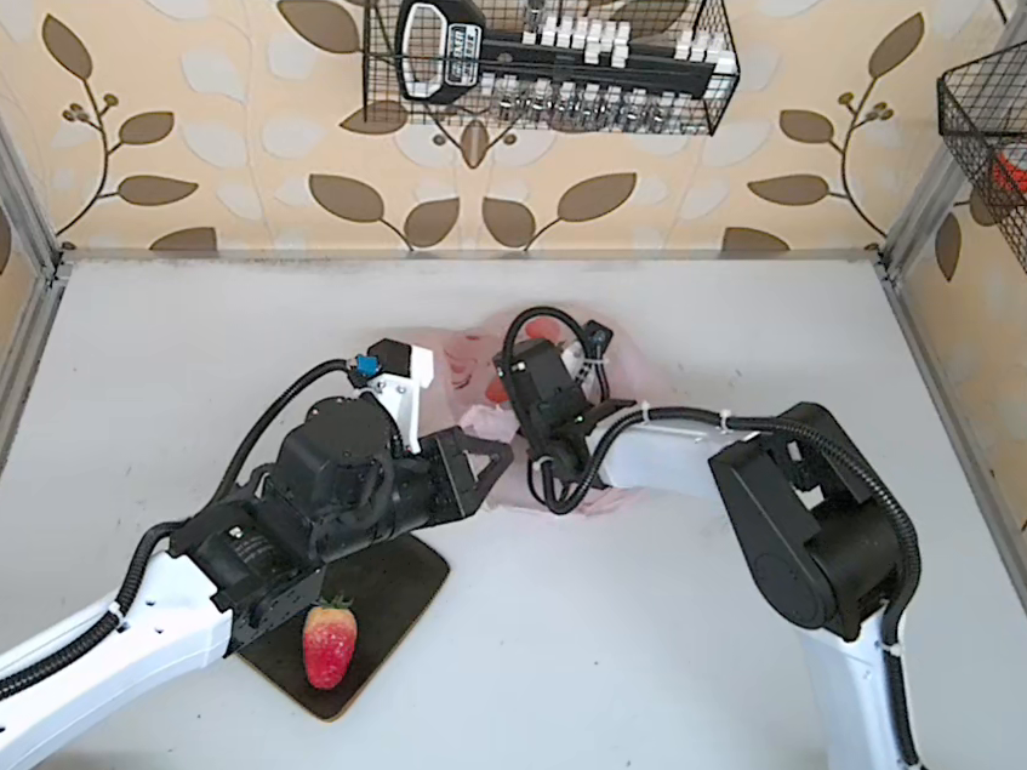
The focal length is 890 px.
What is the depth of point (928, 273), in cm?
121.0
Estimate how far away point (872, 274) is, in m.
1.217
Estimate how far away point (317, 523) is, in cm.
56.7
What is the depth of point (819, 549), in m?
0.568
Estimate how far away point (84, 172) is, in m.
1.169
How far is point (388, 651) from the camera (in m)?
0.872
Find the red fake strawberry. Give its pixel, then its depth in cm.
(331, 628), 84.9 cm
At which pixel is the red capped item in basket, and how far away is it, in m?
(1026, 166), 0.899 m
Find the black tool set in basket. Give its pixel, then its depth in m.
(446, 51), 0.860 m
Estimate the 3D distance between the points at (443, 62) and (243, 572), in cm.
54.5
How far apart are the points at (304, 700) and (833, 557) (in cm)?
50.0
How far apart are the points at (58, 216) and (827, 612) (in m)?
1.069
